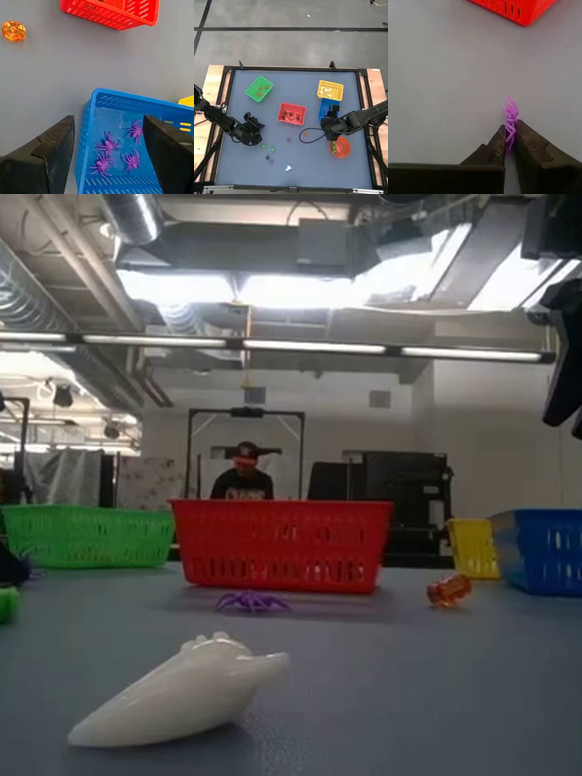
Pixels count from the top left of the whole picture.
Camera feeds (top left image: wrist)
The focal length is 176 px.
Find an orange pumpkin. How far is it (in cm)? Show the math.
Pixel: (13, 30)
Endpoints: (13, 21), (13, 41)
Apparent span = 41 − 21 = 20 px
Actual span ≈ 2.1 cm
Depth = focal length × actual span / apparent span = 176 × 2.1 / 20 = 18.5 cm
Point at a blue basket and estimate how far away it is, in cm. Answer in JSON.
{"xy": [137, 140], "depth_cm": 24.3}
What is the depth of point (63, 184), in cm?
8.1
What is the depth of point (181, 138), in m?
0.07
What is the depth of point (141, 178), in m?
0.23
